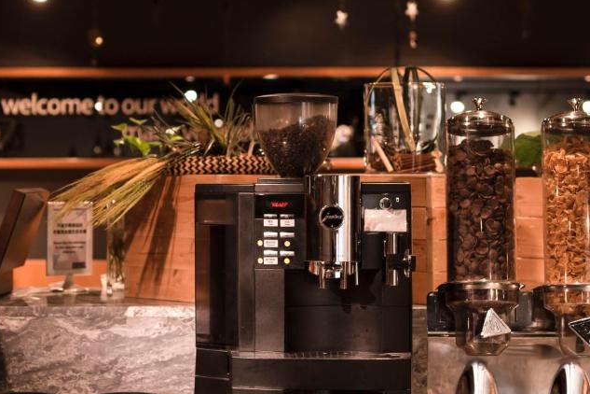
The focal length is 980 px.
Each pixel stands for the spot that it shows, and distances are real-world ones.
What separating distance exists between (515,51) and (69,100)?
272 cm

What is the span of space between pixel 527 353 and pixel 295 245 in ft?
1.72

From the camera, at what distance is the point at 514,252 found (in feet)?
6.47

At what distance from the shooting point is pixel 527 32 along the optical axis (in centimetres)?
606

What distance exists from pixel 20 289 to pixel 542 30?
14.4ft

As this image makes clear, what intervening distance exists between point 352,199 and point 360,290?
7.0 inches

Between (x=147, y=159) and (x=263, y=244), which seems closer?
(x=263, y=244)

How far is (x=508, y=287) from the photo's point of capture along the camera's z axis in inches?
73.1

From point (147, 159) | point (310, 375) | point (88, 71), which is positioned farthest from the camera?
point (88, 71)

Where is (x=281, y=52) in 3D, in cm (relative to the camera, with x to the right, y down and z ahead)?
(-9, -88, 603)

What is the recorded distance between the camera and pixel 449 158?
1934 mm

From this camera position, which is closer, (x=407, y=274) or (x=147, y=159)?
(x=407, y=274)

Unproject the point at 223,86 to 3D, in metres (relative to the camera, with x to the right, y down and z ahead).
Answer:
(-0.43, -0.66, 5.86)

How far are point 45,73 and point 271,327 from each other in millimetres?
4449

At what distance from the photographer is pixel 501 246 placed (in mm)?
1894

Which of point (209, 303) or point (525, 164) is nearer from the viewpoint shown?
point (209, 303)

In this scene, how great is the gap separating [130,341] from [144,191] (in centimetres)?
33

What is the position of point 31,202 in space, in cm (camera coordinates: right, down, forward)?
(-60, 1, 222)

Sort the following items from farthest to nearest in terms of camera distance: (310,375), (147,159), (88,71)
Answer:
(88,71) → (147,159) → (310,375)

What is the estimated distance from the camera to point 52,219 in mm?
2316

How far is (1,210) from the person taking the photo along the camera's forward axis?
19.7ft

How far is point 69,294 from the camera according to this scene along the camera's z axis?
2.37 m

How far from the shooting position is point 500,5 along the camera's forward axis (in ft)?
20.0
